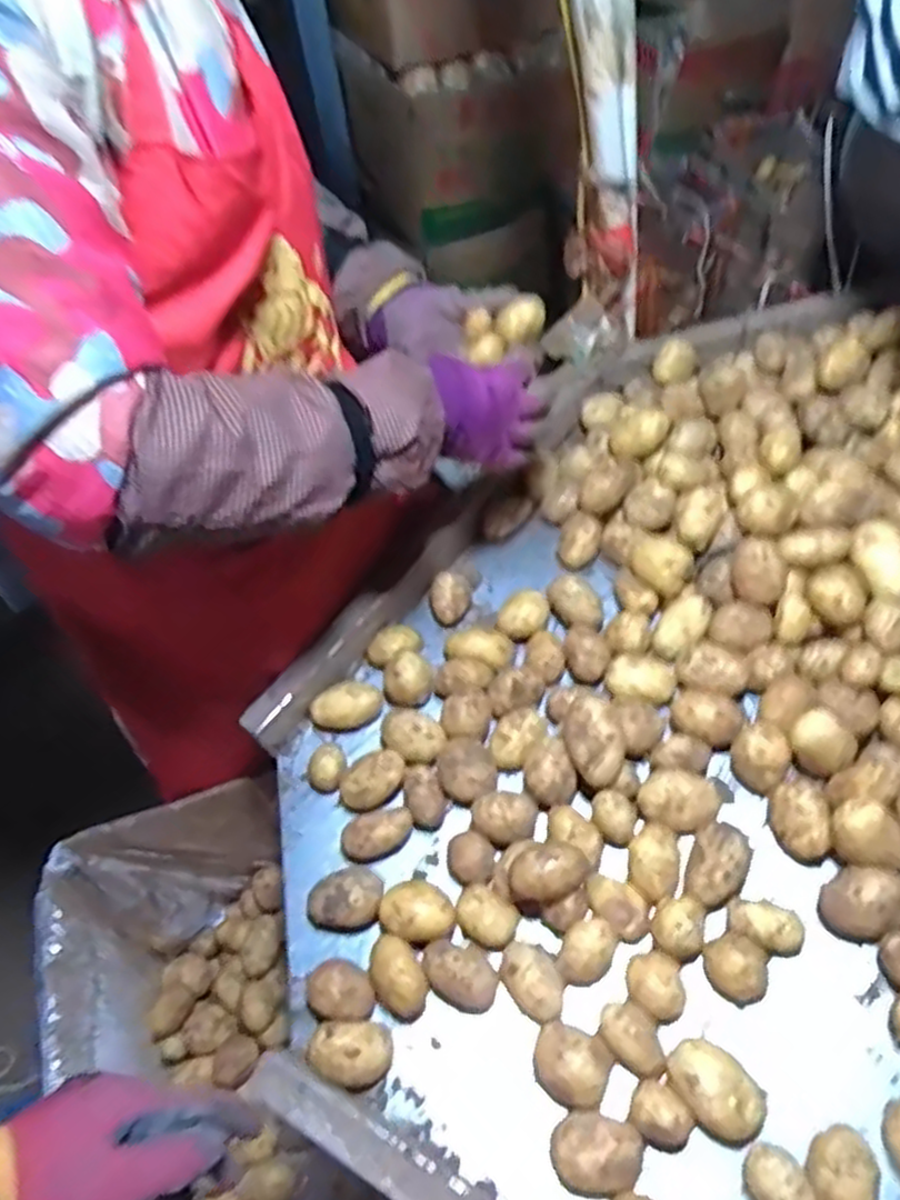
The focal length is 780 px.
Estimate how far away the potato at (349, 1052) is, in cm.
53.4
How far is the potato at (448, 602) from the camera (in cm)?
75.0
